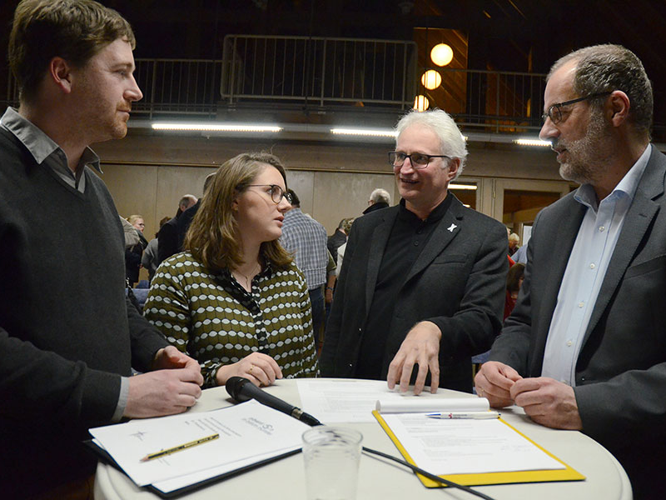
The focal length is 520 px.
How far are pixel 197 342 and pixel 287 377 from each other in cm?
37

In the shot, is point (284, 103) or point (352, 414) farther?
point (284, 103)

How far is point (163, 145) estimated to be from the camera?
34.0ft

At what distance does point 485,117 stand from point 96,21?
9.11 meters

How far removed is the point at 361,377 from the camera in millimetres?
2141

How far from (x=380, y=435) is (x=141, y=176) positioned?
10.3 metres

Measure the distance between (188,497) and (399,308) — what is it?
134 cm

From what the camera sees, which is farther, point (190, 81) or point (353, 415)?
point (190, 81)

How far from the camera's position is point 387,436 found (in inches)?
44.4

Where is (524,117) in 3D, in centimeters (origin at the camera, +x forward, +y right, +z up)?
(1040, 385, 266)

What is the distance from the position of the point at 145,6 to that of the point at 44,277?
11.6 meters

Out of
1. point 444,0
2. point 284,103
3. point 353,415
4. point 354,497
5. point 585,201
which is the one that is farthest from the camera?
point 444,0

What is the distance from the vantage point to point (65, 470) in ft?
4.16

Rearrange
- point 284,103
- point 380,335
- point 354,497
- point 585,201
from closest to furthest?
point 354,497 < point 585,201 < point 380,335 < point 284,103

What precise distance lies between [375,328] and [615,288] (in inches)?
36.9

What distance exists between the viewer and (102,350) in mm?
1341

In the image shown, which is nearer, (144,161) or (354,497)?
(354,497)

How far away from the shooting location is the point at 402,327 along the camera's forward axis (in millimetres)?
2028

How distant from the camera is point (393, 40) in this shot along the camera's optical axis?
1006 centimetres

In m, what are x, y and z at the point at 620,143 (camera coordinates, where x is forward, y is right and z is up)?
(1.61, 0.89, 0.33)

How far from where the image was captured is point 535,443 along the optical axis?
109cm

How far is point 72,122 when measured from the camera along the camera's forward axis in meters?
1.38

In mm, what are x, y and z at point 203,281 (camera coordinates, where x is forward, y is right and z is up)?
(1843, -461, -111)
